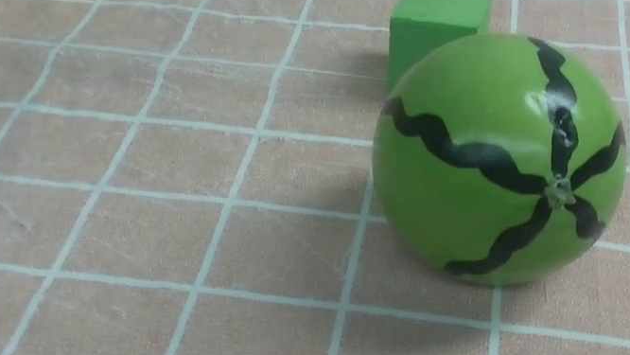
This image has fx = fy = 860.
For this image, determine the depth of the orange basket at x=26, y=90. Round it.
This photo doesn't show any orange basket.
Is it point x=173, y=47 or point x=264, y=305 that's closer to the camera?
point x=264, y=305
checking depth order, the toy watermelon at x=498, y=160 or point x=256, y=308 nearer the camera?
the toy watermelon at x=498, y=160
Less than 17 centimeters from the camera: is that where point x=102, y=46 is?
no
